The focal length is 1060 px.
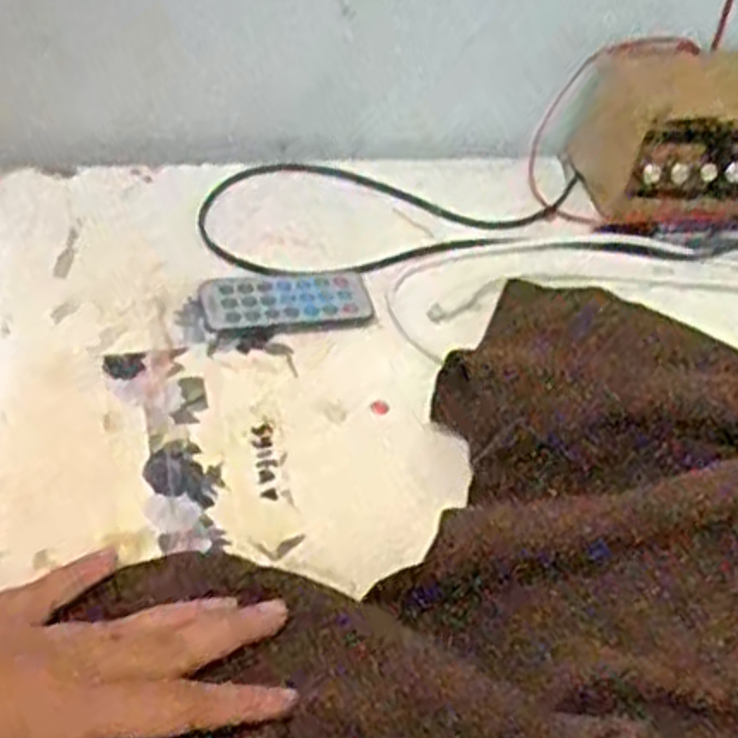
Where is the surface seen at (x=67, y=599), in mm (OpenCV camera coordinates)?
(-110, 84, 382)

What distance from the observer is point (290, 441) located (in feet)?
1.56

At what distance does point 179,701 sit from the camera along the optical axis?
35.5cm

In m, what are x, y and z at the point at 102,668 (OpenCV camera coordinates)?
(-0.091, 0.102, 0.356)

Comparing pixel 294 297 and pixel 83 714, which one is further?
pixel 294 297

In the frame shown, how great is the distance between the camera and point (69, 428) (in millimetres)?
468

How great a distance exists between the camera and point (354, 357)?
0.52m

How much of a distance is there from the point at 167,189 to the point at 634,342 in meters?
0.28

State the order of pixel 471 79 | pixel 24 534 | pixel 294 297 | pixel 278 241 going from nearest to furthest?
1. pixel 24 534
2. pixel 294 297
3. pixel 278 241
4. pixel 471 79

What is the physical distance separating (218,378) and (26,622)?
0.561ft

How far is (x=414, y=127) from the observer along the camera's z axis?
70.5 centimetres

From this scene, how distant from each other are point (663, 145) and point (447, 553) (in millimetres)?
318

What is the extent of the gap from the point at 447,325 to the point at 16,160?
9.82 inches

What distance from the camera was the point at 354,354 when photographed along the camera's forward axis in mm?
519

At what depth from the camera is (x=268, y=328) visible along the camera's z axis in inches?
20.76

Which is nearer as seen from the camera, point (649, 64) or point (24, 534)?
point (24, 534)

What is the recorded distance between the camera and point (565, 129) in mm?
646

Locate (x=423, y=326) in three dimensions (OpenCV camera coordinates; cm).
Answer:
(2.8, -2.1, 54.2)

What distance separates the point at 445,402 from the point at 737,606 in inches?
6.01

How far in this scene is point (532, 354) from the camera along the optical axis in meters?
0.48

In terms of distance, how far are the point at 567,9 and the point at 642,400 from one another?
36.9cm

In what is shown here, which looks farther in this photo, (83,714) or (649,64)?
(649,64)

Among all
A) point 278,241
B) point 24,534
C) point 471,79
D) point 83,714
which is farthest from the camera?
point 471,79
